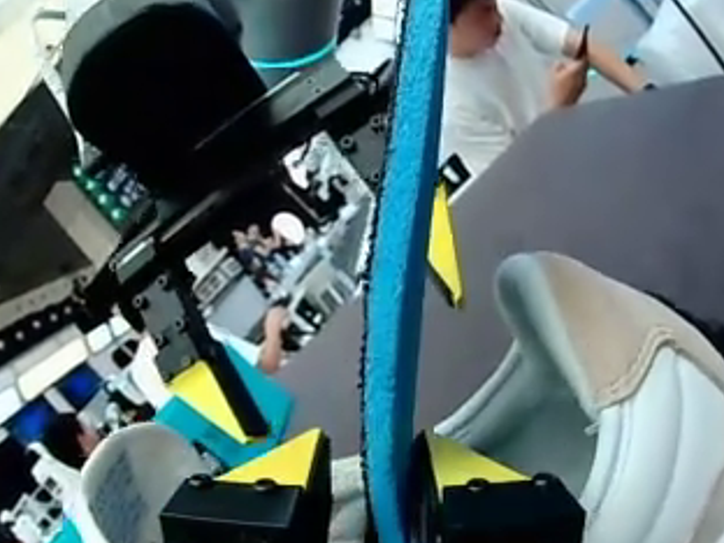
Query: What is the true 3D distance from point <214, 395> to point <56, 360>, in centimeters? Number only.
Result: 764.1
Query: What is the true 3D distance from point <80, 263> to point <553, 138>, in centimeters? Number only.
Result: 761.0
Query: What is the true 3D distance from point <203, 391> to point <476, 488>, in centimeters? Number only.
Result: 11.7
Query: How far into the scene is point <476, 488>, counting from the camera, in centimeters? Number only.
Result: 8.5
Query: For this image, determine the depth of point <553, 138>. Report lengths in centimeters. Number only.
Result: 69.1
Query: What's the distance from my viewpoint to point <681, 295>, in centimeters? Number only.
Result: 22.5
